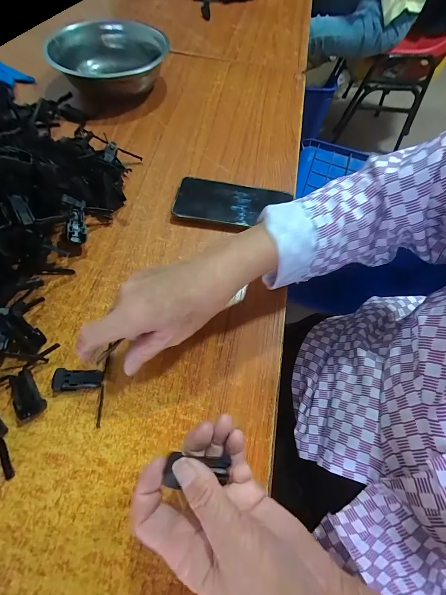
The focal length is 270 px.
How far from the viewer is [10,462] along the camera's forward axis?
237mm

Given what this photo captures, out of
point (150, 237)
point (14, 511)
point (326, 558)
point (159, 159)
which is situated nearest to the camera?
point (326, 558)

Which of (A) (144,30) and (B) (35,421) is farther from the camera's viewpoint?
(A) (144,30)

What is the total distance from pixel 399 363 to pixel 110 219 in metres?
0.375

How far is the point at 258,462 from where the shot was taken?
0.247 m

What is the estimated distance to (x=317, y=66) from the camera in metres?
1.123

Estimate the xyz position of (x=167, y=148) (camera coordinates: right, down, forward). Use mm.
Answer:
(-89, -238, 432)

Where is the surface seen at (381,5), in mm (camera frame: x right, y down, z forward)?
(509, -938, 871)

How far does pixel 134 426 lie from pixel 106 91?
0.547 m

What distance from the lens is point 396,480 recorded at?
0.225 meters

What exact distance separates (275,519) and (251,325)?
0.171 metres

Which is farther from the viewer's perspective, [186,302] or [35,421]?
[35,421]

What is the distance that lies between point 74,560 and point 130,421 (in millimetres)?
102

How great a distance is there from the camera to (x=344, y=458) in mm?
264

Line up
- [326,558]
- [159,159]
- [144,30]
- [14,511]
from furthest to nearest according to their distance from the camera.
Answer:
[144,30] > [159,159] > [14,511] > [326,558]

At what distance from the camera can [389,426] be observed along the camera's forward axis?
0.244 metres

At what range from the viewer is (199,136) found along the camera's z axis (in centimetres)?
46.5

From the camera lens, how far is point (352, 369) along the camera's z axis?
0.311 m

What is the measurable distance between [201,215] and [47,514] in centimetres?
34.2

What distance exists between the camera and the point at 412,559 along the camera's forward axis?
23.0 cm

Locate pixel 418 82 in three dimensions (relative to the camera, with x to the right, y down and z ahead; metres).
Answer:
(0.797, -0.875, 1.102)

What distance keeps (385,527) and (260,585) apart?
6.98 inches

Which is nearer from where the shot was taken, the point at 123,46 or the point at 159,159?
the point at 159,159
